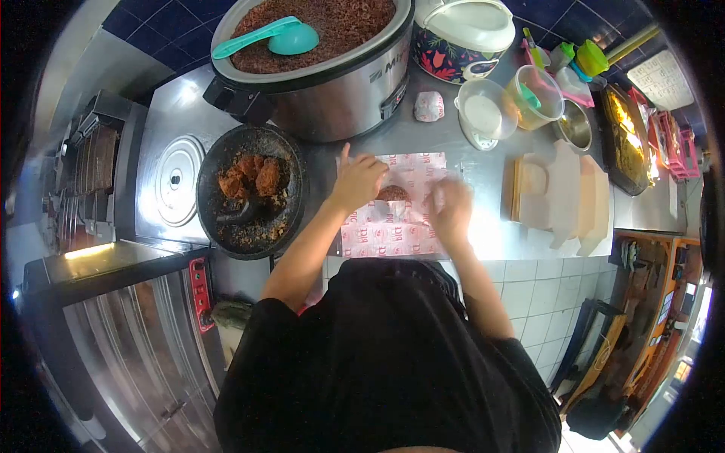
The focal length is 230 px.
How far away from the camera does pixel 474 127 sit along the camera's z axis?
50.3 centimetres

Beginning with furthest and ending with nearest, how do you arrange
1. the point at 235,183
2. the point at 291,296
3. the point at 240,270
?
the point at 240,270 → the point at 235,183 → the point at 291,296

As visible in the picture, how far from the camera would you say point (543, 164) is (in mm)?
480

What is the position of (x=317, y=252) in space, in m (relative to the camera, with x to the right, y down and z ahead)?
(-0.082, 0.048, 0.407)

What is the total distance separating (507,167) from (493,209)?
12.2cm

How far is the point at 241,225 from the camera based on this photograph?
548 millimetres

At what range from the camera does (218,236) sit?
53.2cm

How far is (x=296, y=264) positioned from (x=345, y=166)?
0.714 ft

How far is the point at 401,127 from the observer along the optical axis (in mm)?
560

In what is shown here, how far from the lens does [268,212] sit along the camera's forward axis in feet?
1.783

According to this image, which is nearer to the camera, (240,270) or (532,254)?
(532,254)

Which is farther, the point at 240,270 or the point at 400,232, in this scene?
the point at 240,270

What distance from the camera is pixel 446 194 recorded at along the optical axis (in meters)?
0.380

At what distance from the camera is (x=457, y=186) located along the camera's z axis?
1.225 ft

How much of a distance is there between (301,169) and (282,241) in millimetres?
168

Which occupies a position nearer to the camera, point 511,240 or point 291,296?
point 291,296

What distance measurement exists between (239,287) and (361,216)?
17.41 inches

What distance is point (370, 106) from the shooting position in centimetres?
46.7

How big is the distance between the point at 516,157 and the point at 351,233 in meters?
0.493

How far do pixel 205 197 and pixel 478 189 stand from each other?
0.725 m

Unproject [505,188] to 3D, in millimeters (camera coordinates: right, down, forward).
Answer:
(375, -98, 528)

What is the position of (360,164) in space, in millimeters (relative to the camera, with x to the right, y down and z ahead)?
(-7, -123, 458)

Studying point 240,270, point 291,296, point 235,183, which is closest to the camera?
point 291,296
